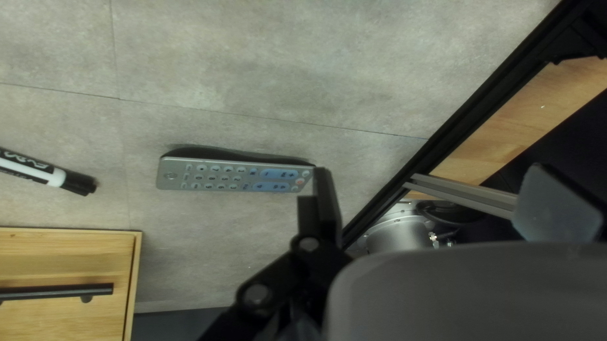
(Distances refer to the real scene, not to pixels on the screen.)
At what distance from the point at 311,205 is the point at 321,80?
0.17 meters

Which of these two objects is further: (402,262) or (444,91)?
(444,91)

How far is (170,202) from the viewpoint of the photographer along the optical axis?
1.282 feet

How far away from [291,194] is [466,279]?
0.35 meters

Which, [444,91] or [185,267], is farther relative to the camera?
[185,267]

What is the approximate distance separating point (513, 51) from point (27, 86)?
14.76 inches

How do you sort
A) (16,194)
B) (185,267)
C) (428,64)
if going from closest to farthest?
(428,64) → (16,194) → (185,267)

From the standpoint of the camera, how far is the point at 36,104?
25.2 centimetres

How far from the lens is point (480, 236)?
492 millimetres

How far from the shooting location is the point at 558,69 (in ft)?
1.03

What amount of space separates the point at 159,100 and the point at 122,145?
0.07m

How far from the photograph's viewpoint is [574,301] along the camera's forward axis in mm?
71

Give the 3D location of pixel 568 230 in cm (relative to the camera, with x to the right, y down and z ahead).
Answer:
(9.9, 2.0, 12.6)

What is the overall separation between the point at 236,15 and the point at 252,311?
7.56 inches

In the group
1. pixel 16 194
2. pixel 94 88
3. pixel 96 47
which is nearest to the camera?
pixel 96 47

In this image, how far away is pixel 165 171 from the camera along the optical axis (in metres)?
0.30

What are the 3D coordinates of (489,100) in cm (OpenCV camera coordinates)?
(17.2, -6.9, 31.1)

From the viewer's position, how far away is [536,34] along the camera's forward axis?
267mm

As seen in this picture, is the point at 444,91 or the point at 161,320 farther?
the point at 161,320

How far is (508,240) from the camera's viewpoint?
17.59 inches

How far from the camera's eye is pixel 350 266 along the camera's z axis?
8.4 cm

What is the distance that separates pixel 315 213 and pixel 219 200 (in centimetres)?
29.2

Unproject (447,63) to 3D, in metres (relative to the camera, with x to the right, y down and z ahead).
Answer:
(0.122, -0.094, 0.284)
